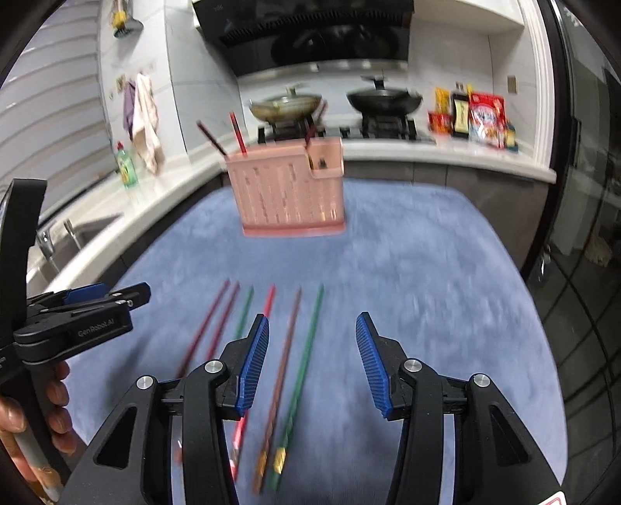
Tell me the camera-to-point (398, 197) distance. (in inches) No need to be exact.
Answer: 20
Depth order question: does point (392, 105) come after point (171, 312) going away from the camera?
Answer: Yes.
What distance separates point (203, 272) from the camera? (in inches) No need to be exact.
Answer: 14
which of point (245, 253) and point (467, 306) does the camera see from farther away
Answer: point (245, 253)
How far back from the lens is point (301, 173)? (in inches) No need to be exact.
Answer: 13
